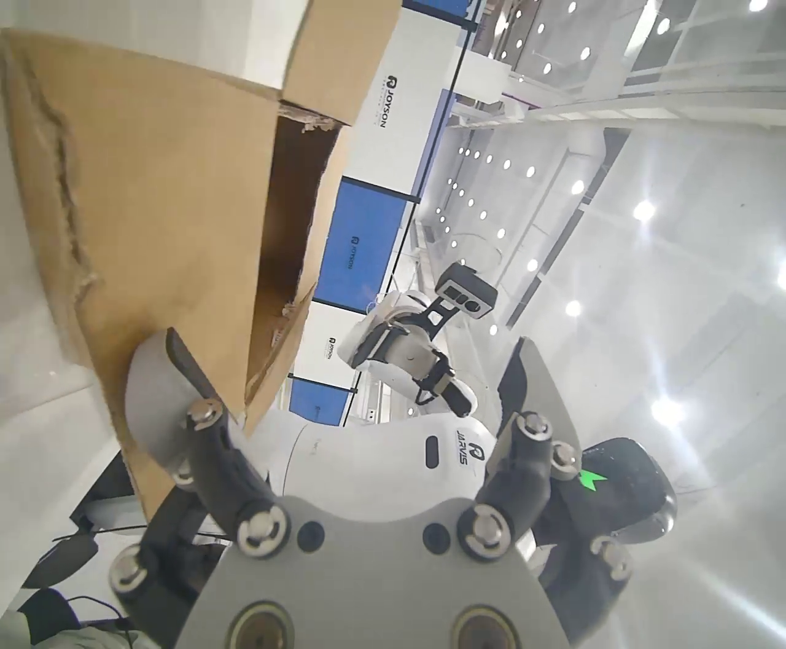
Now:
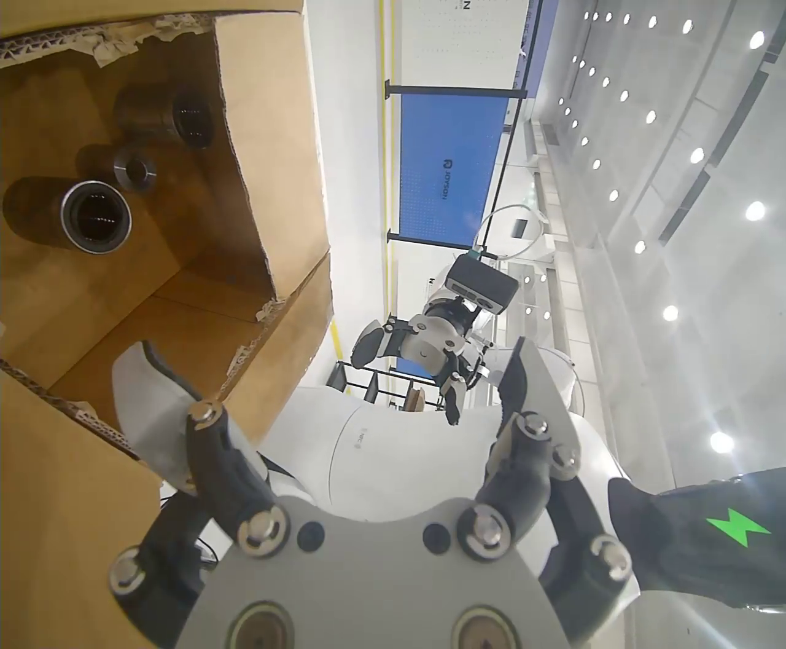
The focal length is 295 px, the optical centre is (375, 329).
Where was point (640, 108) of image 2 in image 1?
[494, 225]
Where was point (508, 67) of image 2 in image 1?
[408, 177]
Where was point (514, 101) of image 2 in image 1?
[410, 204]
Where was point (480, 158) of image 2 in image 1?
[381, 241]
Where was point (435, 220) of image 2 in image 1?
[339, 285]
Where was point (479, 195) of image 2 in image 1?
[377, 273]
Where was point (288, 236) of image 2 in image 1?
[311, 259]
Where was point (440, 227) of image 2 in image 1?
[343, 292]
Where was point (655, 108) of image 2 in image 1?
[504, 227]
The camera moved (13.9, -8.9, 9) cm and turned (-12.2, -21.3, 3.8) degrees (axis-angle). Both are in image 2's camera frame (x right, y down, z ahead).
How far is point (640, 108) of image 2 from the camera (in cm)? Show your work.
Match in image 1: (494, 225)
Lens distortion: too large to triangulate
Depth ≈ 503.8 cm
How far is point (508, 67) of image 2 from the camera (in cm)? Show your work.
Match in image 1: (408, 177)
Lens distortion: too large to triangulate
Depth ≈ 199.2 cm
